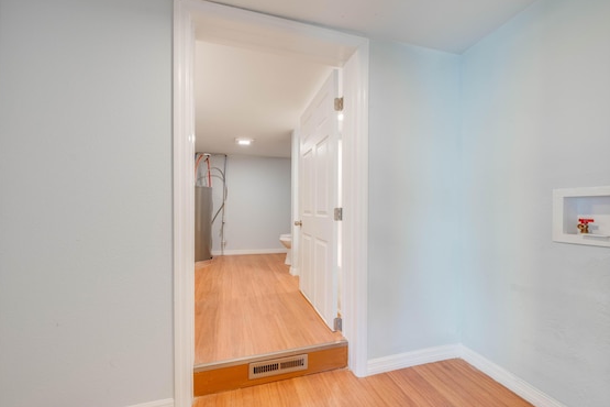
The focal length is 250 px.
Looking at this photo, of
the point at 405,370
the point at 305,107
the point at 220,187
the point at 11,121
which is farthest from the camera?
the point at 220,187

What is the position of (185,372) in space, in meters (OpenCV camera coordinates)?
(-0.58, 0.82, 1.19)

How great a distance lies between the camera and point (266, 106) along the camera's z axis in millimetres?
2623

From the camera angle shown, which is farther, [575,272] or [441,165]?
[441,165]

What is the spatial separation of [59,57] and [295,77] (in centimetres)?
144

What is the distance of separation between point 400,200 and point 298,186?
194 centimetres

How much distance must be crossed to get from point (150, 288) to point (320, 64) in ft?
5.60

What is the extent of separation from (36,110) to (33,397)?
3.95 ft

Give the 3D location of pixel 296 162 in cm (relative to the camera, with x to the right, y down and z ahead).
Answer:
(-12, -56, 345)

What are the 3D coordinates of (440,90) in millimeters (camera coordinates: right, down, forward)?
(882, -731, 1648)

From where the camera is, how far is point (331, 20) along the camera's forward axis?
138cm

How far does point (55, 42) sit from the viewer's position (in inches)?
42.7

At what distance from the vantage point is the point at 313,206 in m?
2.14

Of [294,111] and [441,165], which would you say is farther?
[294,111]

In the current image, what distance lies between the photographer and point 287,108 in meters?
2.68

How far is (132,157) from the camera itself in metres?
1.15

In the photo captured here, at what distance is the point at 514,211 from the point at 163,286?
1854mm

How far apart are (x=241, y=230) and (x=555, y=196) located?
457 centimetres

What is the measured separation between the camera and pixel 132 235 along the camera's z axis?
114cm

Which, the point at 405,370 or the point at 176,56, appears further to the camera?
the point at 405,370

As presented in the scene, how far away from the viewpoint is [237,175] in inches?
196

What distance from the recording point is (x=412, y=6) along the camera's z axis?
1282 mm

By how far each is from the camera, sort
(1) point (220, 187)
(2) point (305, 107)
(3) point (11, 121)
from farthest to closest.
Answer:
(1) point (220, 187)
(2) point (305, 107)
(3) point (11, 121)
